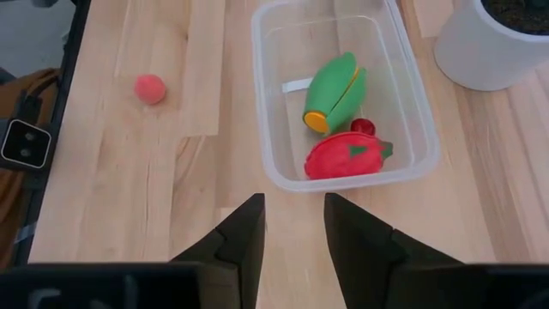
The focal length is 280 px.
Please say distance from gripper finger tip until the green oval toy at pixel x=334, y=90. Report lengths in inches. Around 6.5 inches
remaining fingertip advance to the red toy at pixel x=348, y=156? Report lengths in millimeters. Around 118 millimeters
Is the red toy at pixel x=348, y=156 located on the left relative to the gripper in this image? No
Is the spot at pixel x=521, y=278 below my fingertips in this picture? Yes
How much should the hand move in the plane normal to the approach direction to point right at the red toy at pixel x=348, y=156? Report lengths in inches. Right by 2.0 inches, then down by 1.0 inches
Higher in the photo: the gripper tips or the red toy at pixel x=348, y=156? The red toy at pixel x=348, y=156
